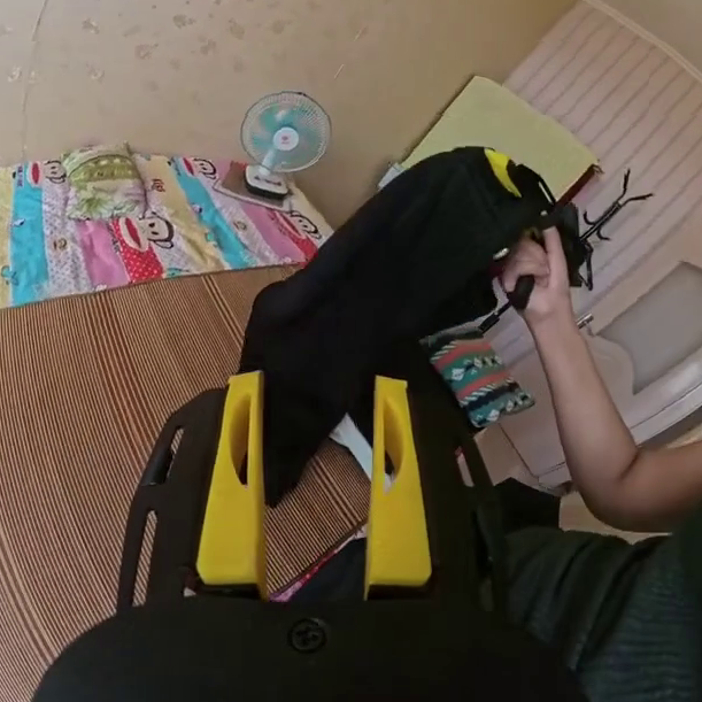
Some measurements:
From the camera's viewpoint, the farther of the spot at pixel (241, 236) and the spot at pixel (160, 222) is the spot at pixel (241, 236).
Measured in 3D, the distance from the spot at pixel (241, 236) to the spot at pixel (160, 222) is thirty centimetres.
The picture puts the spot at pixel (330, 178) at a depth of one hundred ninety-seven centimetres.
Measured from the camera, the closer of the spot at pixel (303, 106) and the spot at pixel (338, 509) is the spot at pixel (338, 509).
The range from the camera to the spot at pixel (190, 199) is one hundred ten centimetres.
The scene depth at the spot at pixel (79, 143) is eighty-six centimetres.
